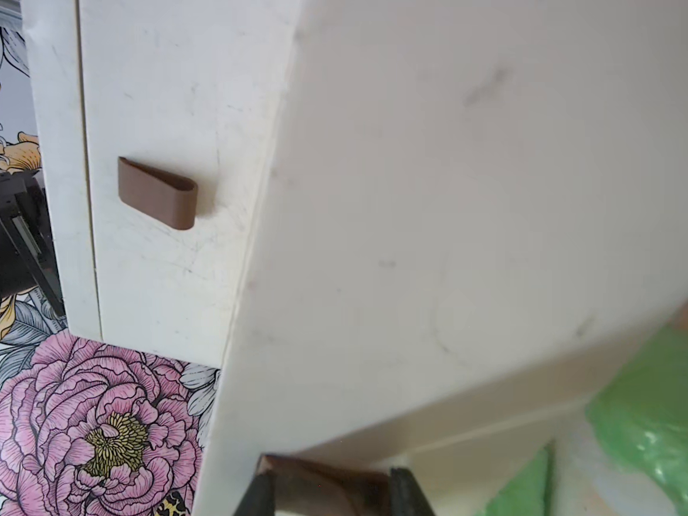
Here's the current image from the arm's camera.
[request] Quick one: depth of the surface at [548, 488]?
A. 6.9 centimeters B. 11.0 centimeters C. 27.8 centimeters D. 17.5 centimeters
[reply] D
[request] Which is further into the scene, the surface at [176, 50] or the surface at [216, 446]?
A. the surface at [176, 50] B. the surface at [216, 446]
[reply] A
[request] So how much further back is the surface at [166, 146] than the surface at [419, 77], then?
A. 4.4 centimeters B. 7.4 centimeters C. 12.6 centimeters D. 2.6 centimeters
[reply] C
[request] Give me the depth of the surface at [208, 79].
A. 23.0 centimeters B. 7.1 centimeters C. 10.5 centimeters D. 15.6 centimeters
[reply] D
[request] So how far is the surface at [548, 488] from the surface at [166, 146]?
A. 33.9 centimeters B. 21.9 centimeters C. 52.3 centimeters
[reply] B
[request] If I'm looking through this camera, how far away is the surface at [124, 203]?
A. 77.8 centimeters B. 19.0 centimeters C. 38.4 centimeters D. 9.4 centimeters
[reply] B
